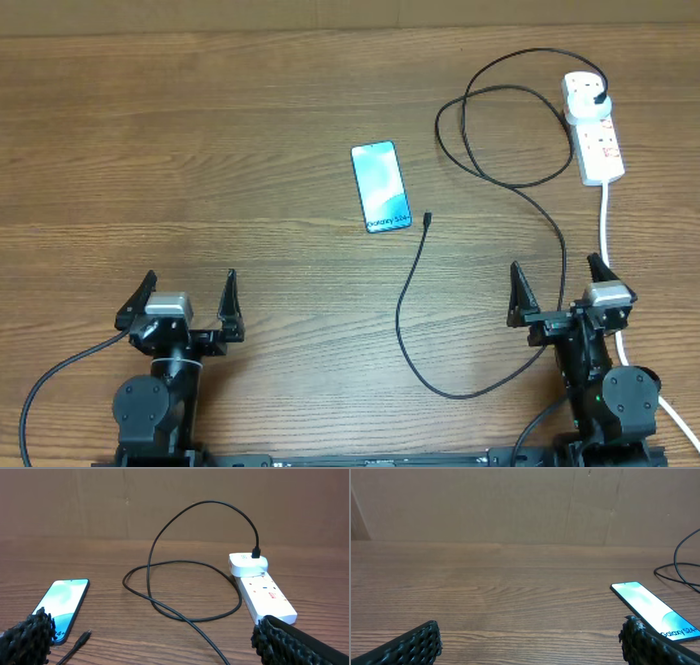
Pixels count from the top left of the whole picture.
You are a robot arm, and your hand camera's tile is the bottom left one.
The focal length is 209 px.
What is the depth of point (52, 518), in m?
0.659
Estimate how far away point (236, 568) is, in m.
0.396
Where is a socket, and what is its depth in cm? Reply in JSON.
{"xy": [267, 594], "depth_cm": 35.2}
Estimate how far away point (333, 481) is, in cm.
51.5
